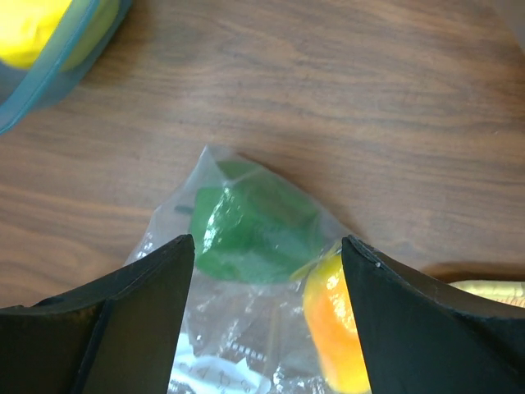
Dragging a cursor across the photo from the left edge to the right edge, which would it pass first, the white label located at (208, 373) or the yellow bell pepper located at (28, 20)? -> the yellow bell pepper
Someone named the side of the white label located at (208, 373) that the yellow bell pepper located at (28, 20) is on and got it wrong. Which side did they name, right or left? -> right
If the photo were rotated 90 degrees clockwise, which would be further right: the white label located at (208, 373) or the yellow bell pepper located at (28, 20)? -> the yellow bell pepper
